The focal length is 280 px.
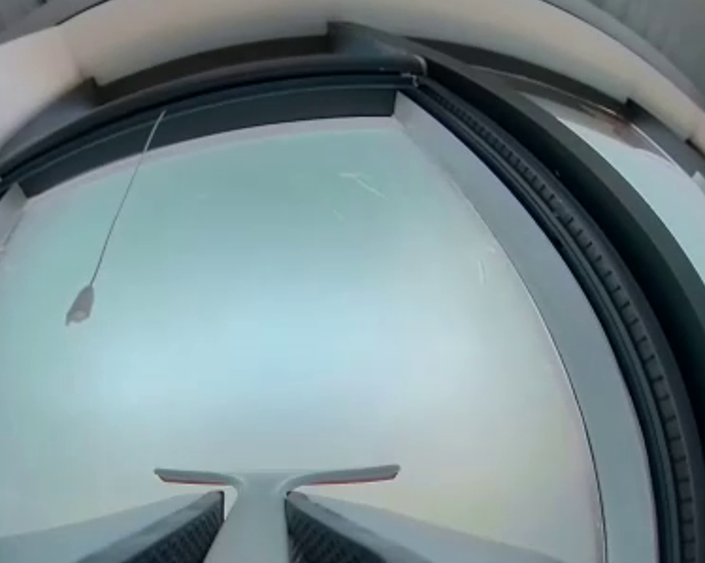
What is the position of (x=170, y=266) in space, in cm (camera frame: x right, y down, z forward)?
(-18.9, -2.4, 26.7)

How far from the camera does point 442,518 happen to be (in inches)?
6.16

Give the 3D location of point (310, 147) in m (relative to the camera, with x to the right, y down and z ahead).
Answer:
(-0.056, -0.210, 0.445)

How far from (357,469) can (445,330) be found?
14.3 cm

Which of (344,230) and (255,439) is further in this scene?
(344,230)

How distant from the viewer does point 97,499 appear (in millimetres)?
111

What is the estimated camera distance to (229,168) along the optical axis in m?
0.399

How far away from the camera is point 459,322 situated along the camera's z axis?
260mm

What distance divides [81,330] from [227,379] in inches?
7.07

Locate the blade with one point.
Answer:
(279, 479)

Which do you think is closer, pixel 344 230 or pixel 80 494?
pixel 80 494

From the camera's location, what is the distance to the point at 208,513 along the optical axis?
0.067m

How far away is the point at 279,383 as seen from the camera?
0.201 m

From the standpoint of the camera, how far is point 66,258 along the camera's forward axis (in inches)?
10.56

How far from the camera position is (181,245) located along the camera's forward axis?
11.31 inches

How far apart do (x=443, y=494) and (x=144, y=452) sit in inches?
8.77

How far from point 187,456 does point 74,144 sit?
539 mm
